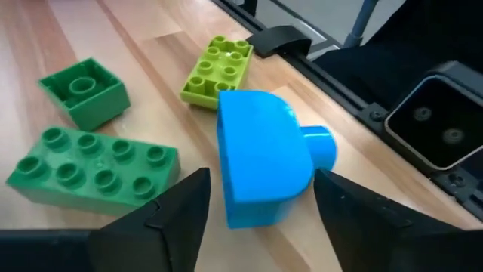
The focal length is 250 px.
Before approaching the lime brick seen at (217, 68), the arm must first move 2.7cm to the left and 4.4cm up.
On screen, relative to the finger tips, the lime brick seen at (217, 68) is higher.
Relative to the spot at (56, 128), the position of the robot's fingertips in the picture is lower.
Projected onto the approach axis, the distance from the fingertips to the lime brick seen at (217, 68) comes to 7.0cm.
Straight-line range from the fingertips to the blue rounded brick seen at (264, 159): 1.2cm.
